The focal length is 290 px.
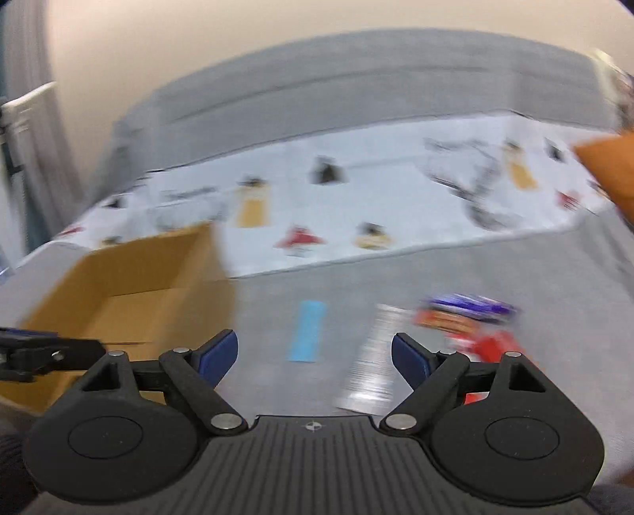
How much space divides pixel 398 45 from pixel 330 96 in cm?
21.9

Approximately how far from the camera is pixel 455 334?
0.32 metres

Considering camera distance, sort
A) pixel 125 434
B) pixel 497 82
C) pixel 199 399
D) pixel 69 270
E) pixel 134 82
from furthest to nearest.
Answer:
1. pixel 134 82
2. pixel 497 82
3. pixel 69 270
4. pixel 199 399
5. pixel 125 434

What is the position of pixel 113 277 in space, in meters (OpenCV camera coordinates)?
(-0.375, 0.016, 0.453)

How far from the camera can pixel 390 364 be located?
0.31 metres

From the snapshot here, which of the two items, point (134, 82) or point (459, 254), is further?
point (134, 82)

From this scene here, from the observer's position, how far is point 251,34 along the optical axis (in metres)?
0.60

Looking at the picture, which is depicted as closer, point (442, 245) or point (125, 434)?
point (125, 434)

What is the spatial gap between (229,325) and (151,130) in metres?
0.56

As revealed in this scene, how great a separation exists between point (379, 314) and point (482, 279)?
167 millimetres

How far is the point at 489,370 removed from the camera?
8.0 centimetres

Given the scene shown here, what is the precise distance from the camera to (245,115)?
0.60m

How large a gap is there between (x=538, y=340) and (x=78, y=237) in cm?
79.4

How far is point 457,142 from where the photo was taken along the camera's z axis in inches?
21.60

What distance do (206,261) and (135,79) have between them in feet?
2.60

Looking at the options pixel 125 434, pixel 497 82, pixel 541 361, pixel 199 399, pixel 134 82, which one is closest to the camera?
pixel 125 434

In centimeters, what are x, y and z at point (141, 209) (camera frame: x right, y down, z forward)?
(-43.1, -14.6, 62.7)

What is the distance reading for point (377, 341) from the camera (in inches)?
13.49

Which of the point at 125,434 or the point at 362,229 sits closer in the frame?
the point at 125,434

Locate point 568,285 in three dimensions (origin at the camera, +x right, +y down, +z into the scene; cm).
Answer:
(37.4, 2.5, 32.3)

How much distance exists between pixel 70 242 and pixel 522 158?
996 mm

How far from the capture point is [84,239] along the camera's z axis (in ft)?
1.52

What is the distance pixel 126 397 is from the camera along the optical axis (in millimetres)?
57
